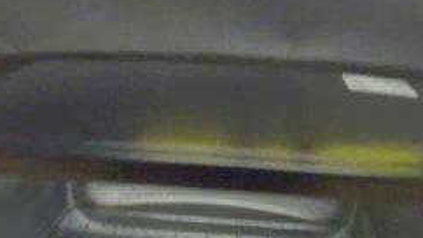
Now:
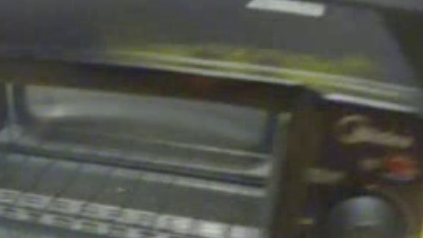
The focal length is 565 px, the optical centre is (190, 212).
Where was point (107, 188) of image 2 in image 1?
out of view
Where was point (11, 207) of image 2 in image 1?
out of view
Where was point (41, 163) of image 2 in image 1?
out of view
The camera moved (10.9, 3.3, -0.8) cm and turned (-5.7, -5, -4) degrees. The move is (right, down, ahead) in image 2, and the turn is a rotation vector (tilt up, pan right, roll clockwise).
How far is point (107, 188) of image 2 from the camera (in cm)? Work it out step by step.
Match in image 1: out of view, so can't triangulate
Estimated depth ≈ 43.1 cm
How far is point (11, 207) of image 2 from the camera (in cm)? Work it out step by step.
Match in image 1: out of view, so can't triangulate
Estimated depth ≈ 39.6 cm
